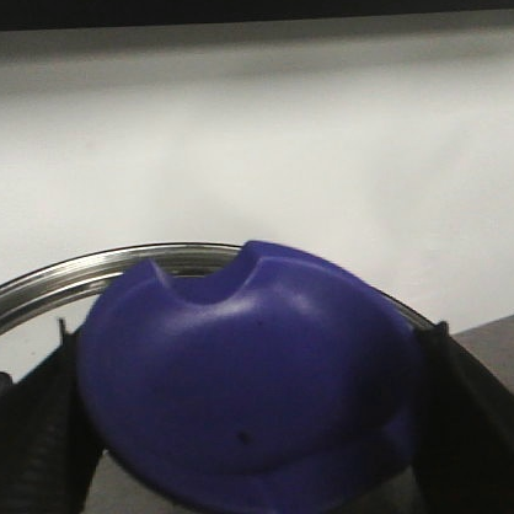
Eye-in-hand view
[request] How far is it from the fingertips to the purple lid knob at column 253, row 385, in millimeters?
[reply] 14 mm.
